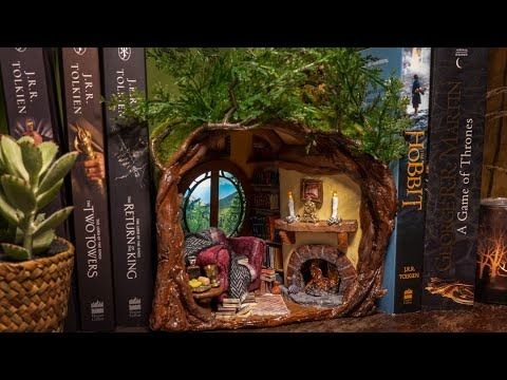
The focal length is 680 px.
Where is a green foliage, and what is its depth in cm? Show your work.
Pixel: (277, 94)
Opposite edges: (112, 100), (404, 105)
Apparent size = sqrt((404 - 112)^2 + (105 - 100)^2) = 292 px
Real size: about 18.1 cm
Distance = focal length * real size / apparent size = 680 * 18.1 / 292 = 42.2 cm
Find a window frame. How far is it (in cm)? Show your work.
Pixel: (214, 191)
Opposite edges: (192, 168), (248, 222)
Apparent size = sqrt((248 - 192)^2 + (222 - 168)^2) = 78 px
Real size: about 6.0 cm
Distance = focal length * real size / apparent size = 680 * 6.0 / 78 = 52.3 cm
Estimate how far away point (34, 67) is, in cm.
40.0
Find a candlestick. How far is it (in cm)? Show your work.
Pixel: (334, 210)
Opposite edges: (332, 224), (335, 191)
Apparent size = sqrt((335 - 332)^2 + (224 - 191)^2) = 33 px
Real size: about 2.3 cm
Distance = focal length * real size / apparent size = 680 * 2.3 / 33 = 47.4 cm
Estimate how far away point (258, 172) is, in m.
0.545
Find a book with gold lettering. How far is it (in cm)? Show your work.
Pixel: (88, 187)
Opposite edges: (79, 48), (98, 330)
Apparent size = sqrt((98 - 79)^2 + (330 - 48)^2) = 283 px
Real size: about 17.4 cm
Distance = focal length * real size / apparent size = 680 * 17.4 / 283 = 41.8 cm
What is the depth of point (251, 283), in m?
0.502
